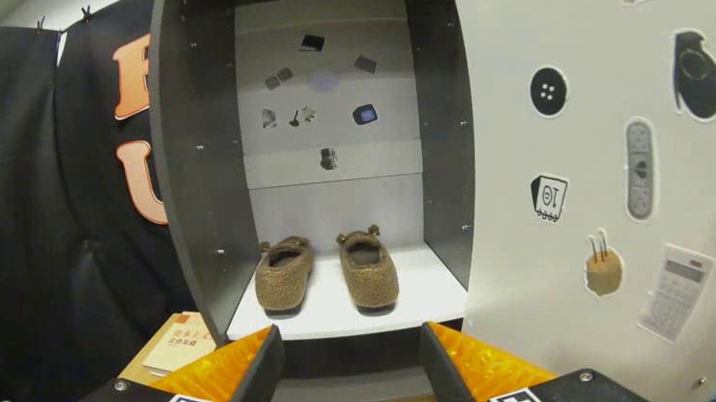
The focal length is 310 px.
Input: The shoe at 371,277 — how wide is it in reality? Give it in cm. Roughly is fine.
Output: 7 centimetres
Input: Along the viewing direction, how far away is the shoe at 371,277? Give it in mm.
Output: 391 millimetres
